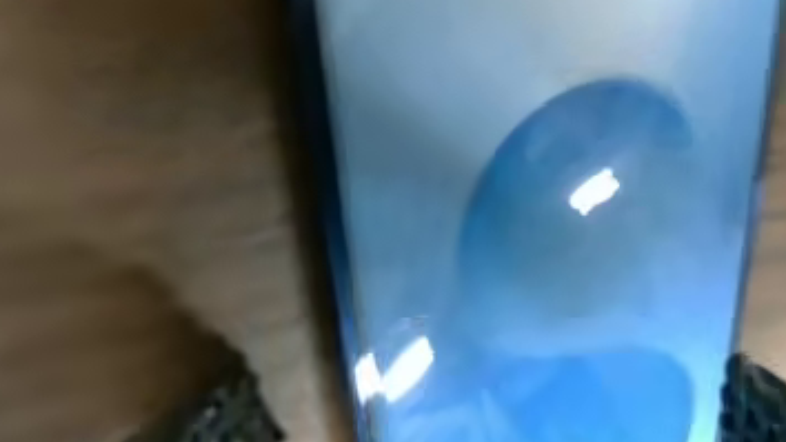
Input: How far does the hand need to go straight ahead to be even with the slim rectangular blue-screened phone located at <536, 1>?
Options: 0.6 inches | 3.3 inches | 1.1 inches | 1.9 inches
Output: 0.6 inches
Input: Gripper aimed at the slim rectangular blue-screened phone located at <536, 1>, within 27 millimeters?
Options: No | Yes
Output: No
